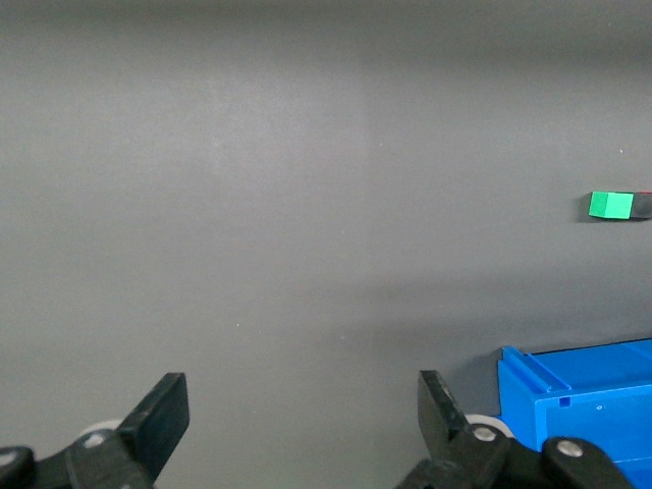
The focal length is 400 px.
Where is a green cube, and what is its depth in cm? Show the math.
Location: (607, 204)
Endpoints: (610, 218), (611, 193)
Size in the image = √((611 - 610)² + (218 - 193)²) = 25 px
Real size ≈ 3.6 cm
Depth = focal length · real size / size in the image = 400 · 3.6 / 25 = 57.6 cm
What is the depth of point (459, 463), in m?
0.092
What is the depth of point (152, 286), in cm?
58.6
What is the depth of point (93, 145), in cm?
55.5
